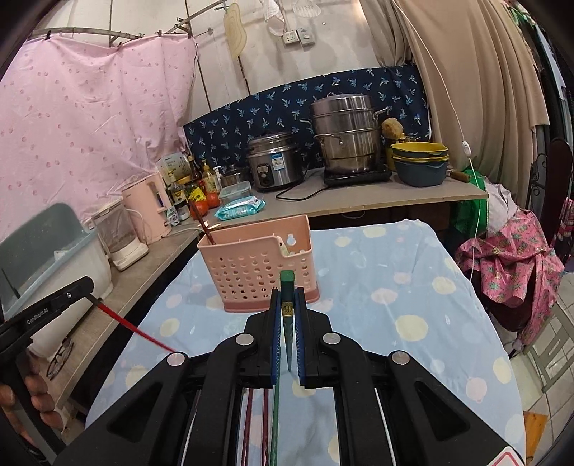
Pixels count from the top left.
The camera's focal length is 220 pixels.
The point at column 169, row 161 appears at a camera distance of 44.3 inches.
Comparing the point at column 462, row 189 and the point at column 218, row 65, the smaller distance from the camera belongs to the point at column 462, row 189.
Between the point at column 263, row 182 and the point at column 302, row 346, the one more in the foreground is the point at column 302, row 346.
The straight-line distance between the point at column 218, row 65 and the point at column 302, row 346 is 62.3 inches.
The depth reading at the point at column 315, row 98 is 39.4 inches.
